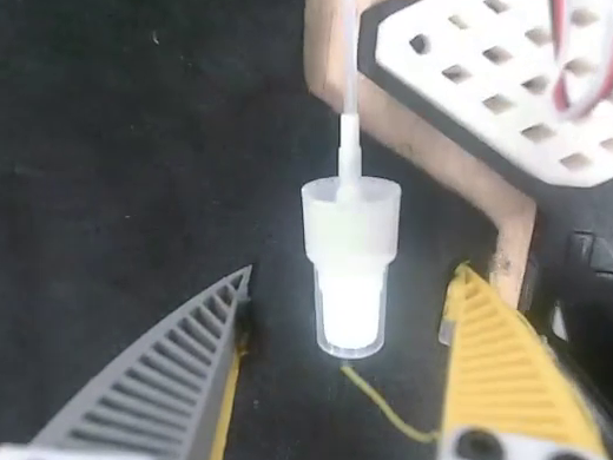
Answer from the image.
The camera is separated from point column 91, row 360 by 163 mm.
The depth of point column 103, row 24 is 139 mm.
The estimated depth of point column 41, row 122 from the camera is 145 mm.
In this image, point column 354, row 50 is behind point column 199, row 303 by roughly 20 mm.
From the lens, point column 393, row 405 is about 158 mm away.
